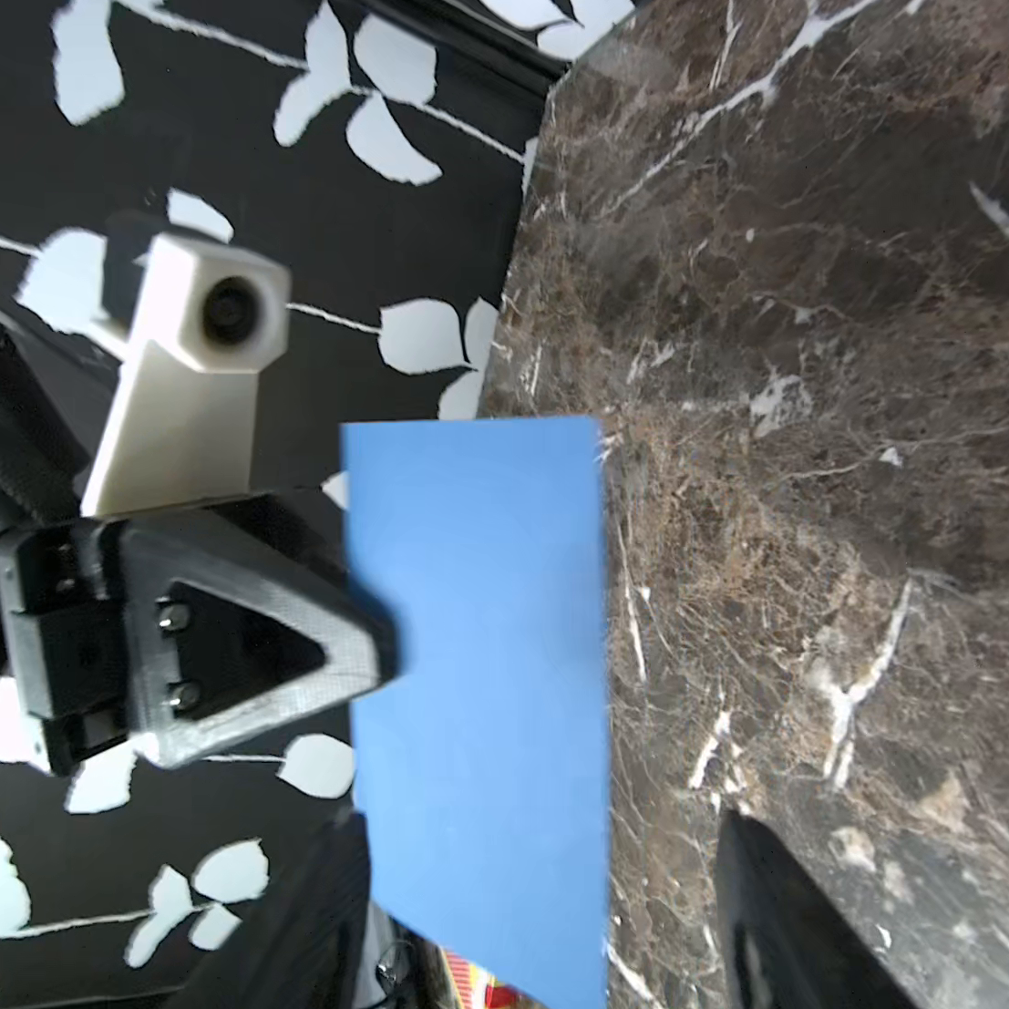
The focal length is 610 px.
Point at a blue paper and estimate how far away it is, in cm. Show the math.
Pixel: (478, 498)
Edges: (471, 422), (485, 967)
Size in the image = sqrt((485 - 471)**2 + (967 - 422)**2) = 545 px
Real size ~ 11.7 cm
Distance from the camera = focal length * real size / size in the image = 610 * 11.7 / 545 = 13.1 cm
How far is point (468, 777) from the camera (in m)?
0.139
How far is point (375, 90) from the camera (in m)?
0.579
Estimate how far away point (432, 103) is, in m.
0.599
